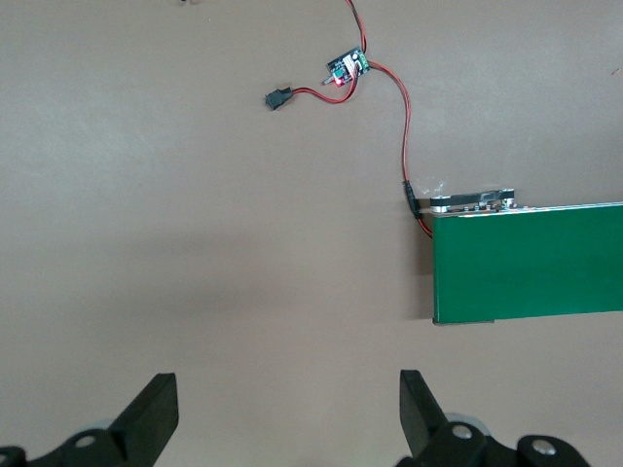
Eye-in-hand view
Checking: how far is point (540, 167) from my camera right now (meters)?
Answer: About 0.54 m.
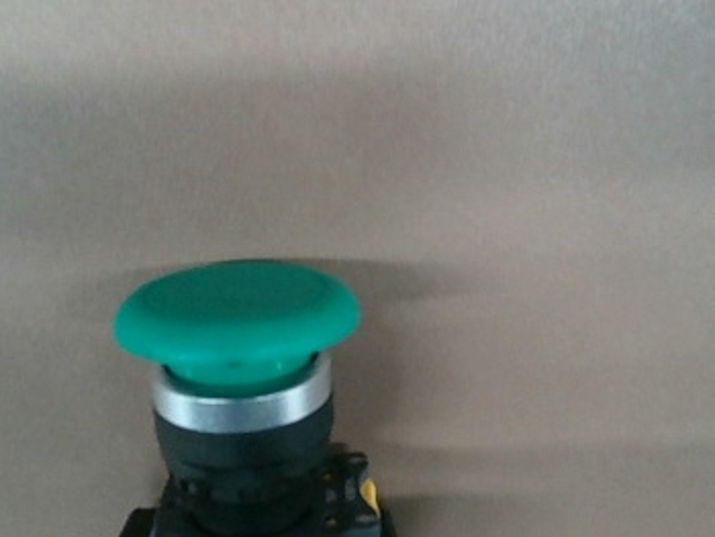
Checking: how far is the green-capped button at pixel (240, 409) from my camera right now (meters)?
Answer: About 0.11 m.
